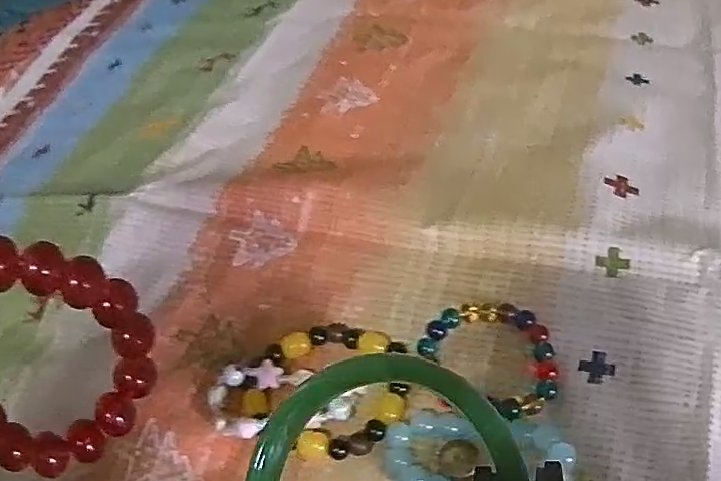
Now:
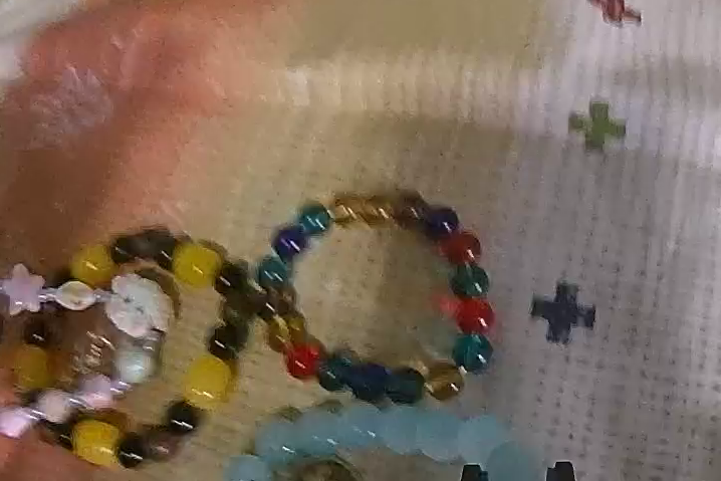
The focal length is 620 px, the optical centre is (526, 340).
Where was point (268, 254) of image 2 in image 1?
[423, 338]
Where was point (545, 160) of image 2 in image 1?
[583, 283]
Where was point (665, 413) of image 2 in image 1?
[656, 418]
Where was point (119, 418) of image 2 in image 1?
[329, 430]
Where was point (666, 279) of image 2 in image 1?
[654, 347]
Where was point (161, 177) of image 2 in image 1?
[341, 291]
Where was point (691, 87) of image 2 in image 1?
[667, 234]
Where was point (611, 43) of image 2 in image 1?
[619, 210]
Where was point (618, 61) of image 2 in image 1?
[623, 221]
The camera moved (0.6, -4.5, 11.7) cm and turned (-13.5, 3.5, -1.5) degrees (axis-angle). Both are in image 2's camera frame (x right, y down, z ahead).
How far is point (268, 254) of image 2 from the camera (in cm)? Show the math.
Same point in image 1: (423, 338)
Lens distortion: too large to triangulate
Depth by eye ≈ 15.9 cm
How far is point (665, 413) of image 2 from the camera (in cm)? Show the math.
Same point in image 1: (656, 418)
Lens distortion: small
With the camera's turn undone = (656, 418) rotated by (13.5, -3.5, 1.5) degrees = (616, 274)
Disparity in y = 274 − 413 = -139 px
Pixels from centre = 274 − 340 = -66 px
Depth = (focal length × move down − pixels from centre × move ahead) / disparity = (620 × (-4.5) − (-66) × 11.7) / (-139) = (-2790 − (-772.2)) / (-139) = -2017.8 / (-139) = 14.5 cm
